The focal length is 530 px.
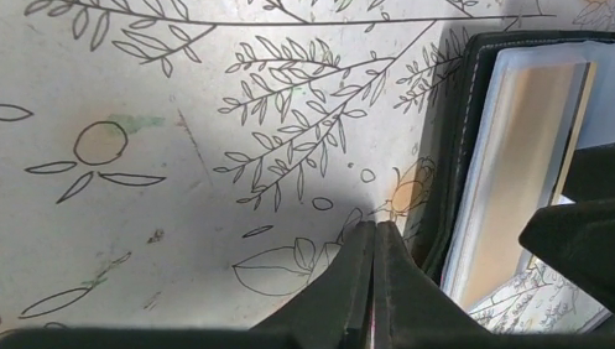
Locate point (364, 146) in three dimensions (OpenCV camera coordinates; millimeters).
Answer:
(15, -7, 136)

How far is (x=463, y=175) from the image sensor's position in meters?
0.153

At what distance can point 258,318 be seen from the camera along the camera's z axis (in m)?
0.138

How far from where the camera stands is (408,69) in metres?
0.135

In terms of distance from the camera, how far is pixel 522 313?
266mm

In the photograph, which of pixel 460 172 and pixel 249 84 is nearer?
pixel 249 84

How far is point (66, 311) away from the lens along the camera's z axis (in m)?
0.104

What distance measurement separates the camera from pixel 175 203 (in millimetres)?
109

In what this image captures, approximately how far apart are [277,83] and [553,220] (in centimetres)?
8.6

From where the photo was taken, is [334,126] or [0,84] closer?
[0,84]

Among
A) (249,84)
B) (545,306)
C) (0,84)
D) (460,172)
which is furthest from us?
(545,306)

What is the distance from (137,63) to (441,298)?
6.4 centimetres

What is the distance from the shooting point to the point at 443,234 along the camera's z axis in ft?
0.535

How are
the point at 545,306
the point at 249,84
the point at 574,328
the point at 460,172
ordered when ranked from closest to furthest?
the point at 249,84 → the point at 460,172 → the point at 545,306 → the point at 574,328

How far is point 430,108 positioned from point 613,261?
0.065 metres

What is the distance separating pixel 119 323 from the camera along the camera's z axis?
0.371 ft

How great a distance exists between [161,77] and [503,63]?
91mm

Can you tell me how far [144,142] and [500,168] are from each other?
0.357ft

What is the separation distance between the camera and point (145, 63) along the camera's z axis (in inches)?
3.69

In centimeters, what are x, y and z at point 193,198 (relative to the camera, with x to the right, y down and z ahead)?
(-2.2, 0.5, 11.1)

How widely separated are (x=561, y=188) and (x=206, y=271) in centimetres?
14.5

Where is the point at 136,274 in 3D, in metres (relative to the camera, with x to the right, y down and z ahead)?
(-0.033, 0.019, 0.110)

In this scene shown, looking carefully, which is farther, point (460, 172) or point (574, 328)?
point (574, 328)
